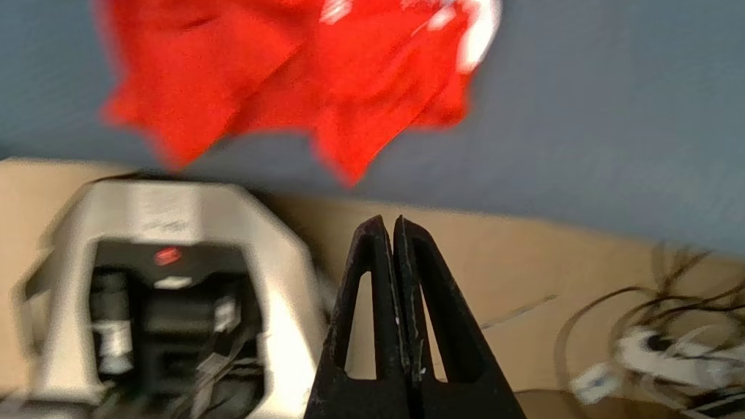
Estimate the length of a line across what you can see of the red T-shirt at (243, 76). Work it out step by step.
True size ≈ 27.3 cm
Endpoints: (120, 76), (472, 76)
Size in pixels = 472 − 120 = 352 px
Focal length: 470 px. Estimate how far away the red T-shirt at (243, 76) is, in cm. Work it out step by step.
Depth = focal length × true size ÷ size in pixels = 470 × 27.3 ÷ 352 = 36.5 cm
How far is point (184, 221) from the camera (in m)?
0.76
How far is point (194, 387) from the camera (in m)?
0.84
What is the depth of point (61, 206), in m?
1.02
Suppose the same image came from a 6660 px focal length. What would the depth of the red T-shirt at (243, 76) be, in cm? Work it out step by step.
Depth = focal length × true size ÷ size in pixels = 6660 × 27.3 ÷ 352 = 516.5 cm
